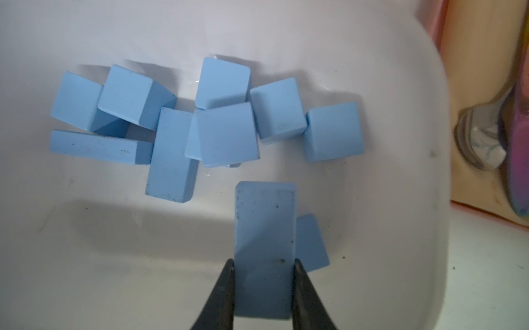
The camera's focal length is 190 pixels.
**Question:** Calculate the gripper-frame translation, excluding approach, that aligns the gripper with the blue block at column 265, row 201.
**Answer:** 0.001 m to the right and 0.036 m up in the end effector's frame.

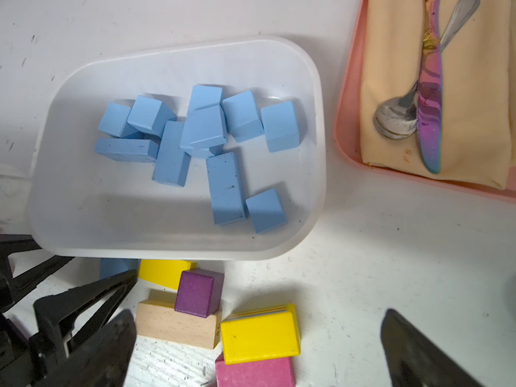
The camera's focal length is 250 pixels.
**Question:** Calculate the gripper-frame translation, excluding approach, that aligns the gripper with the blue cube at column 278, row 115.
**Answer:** 0.016 m to the right and 0.040 m up in the end effector's frame.

